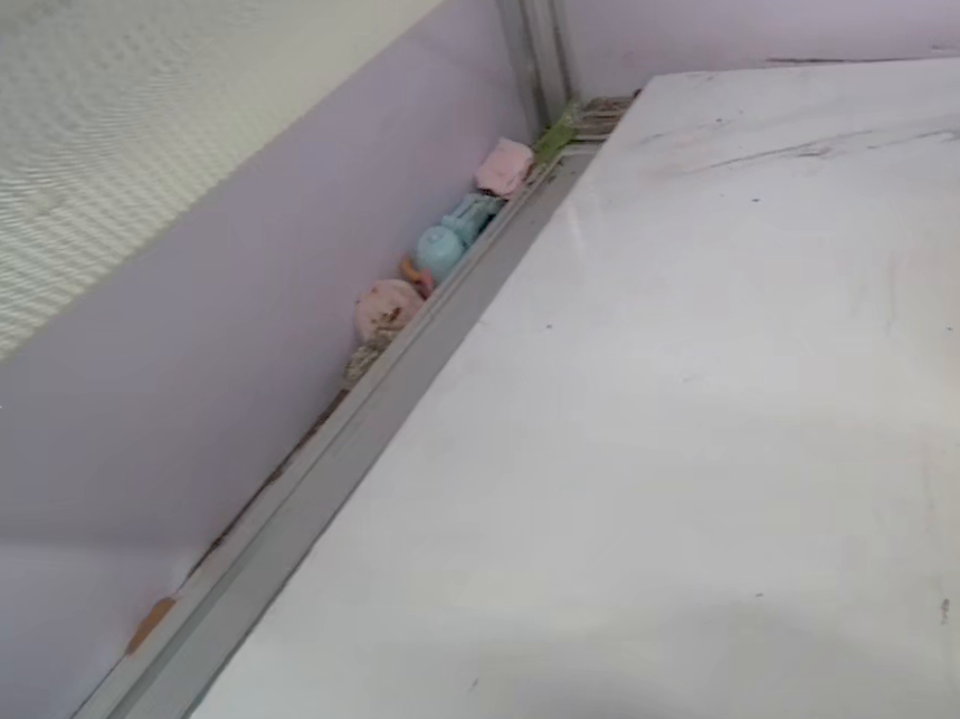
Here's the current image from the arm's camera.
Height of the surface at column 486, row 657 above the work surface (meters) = 0.000
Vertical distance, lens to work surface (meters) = 0.197
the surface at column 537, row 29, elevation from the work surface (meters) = 0.044
